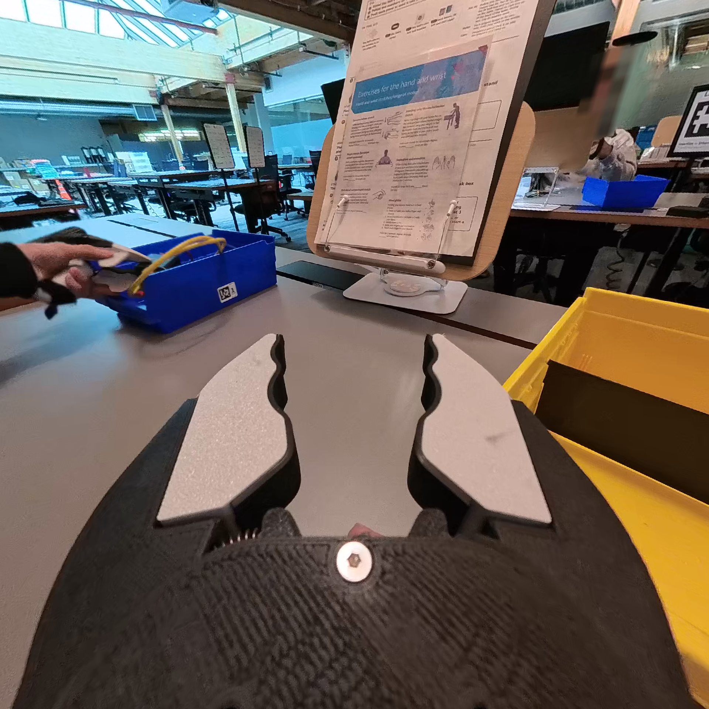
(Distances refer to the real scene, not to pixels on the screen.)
Q1. How far off is the spot at pixel (x=289, y=260) from the spot at pixel (x=496, y=370)?
A1. about 0.65 m

Q2. Give the depth of the spot at pixel (x=115, y=208) relative to the camera.
A2. about 4.96 m

Q3. depth from camera for the spot at pixel (x=363, y=375)
A3. about 0.39 m

Q4. How far does the spot at pixel (x=696, y=246) lie from the point of view of this shot?
A4. about 1.54 m

Q5. Which is nearer to the camera, would you say: the spot at pixel (x=289, y=260) or the spot at pixel (x=61, y=183)?
A5. the spot at pixel (x=289, y=260)

Q6. Estimate depth: the spot at pixel (x=496, y=370).
A6. about 0.38 m

